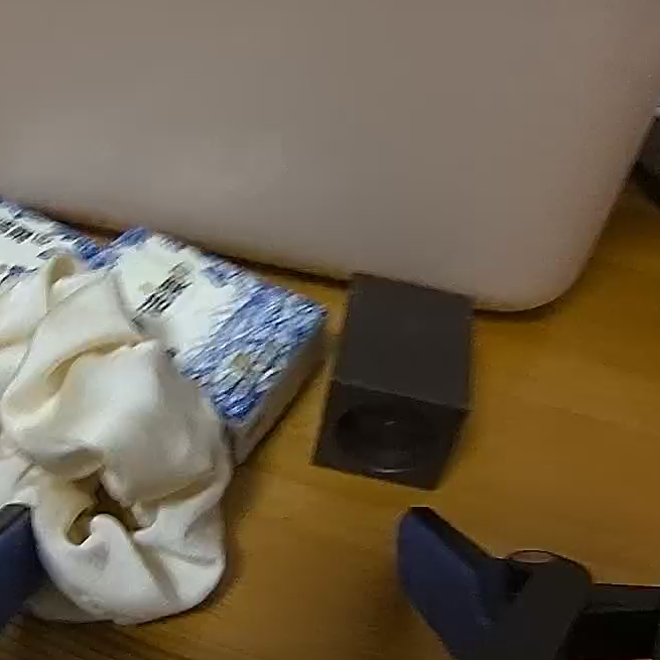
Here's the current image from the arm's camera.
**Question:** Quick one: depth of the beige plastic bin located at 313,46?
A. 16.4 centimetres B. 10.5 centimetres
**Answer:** A

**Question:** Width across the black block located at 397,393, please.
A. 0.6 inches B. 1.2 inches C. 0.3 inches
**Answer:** B

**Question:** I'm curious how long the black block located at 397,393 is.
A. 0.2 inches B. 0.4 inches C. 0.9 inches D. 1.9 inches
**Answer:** D

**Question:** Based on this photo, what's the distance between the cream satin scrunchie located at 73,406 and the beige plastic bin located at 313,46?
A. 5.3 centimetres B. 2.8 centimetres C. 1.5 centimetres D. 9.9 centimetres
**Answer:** D

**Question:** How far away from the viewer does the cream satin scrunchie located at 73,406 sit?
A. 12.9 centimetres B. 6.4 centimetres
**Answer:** A

